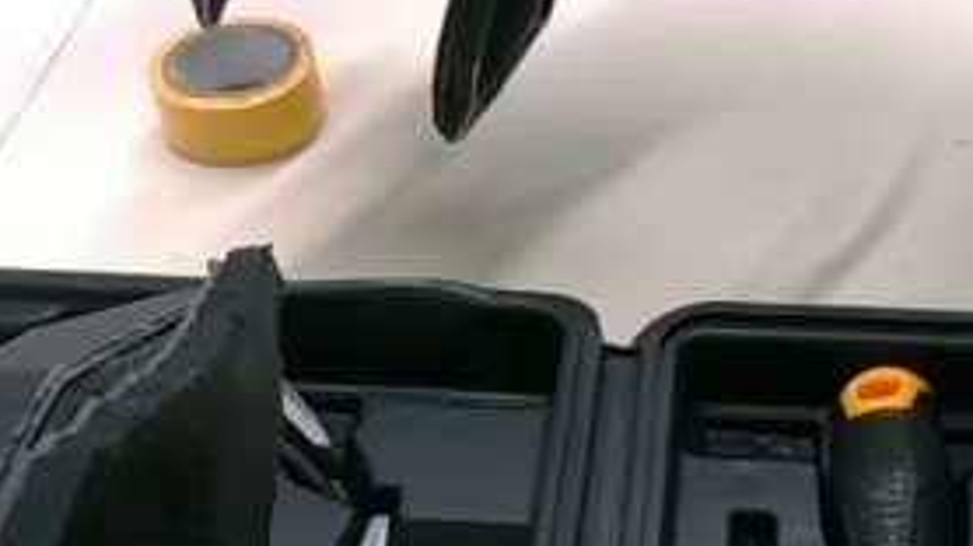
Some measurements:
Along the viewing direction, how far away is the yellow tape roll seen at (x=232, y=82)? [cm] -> Roughly 40.8 centimetres.
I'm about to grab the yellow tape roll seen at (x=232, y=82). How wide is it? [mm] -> Roughly 47 millimetres.
